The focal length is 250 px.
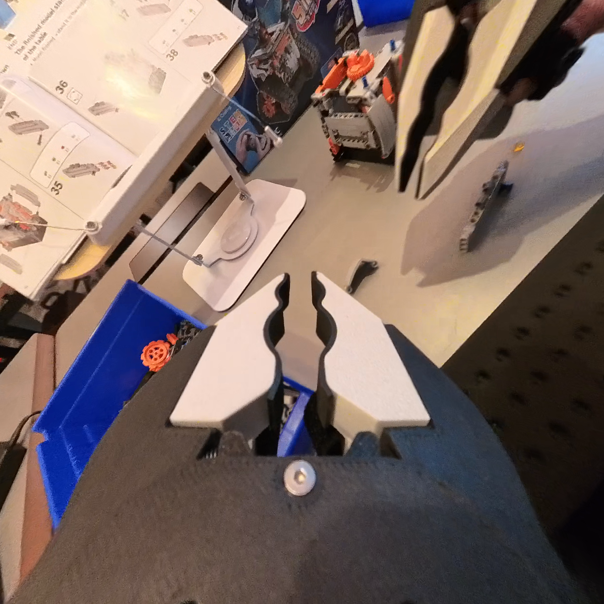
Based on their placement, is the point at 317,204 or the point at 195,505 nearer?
the point at 195,505

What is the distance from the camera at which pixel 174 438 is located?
0.195 ft

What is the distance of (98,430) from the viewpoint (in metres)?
0.34

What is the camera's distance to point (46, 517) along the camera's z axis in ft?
1.19

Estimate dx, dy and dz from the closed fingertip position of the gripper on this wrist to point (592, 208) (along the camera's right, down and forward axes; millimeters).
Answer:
(228, -58, 47)

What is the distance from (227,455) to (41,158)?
0.34m

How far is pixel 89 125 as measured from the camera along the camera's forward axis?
9.91 inches

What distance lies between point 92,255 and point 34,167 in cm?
9.0

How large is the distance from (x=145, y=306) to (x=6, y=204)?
6.44 inches

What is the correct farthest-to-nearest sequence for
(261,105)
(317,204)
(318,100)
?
(261,105) > (317,204) > (318,100)

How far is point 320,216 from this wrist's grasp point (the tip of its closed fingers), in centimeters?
23.3

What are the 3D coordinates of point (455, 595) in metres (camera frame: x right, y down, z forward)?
(0.022, 0.043, 0.037)

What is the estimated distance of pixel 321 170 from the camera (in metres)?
0.40

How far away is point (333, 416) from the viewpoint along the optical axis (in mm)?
72

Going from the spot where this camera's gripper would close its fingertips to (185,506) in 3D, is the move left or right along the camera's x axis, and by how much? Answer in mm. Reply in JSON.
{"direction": "left", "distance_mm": 21}

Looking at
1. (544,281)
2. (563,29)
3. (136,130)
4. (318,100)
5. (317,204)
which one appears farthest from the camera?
(317,204)

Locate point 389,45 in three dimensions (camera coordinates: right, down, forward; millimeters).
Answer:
(93, -271, 268)

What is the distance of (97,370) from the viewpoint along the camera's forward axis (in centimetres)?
33.5

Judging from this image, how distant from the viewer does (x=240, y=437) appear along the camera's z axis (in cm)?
5.9

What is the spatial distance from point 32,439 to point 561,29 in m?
0.76

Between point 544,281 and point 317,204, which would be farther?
point 317,204

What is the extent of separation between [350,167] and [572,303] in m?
0.30

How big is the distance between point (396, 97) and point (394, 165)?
0.07m

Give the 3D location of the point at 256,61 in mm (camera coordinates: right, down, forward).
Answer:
(-70, -370, 390)

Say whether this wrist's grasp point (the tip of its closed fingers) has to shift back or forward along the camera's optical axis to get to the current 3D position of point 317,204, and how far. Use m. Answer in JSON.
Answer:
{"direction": "forward", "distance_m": 0.217}

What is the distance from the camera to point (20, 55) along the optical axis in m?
0.24

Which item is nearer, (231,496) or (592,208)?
(231,496)
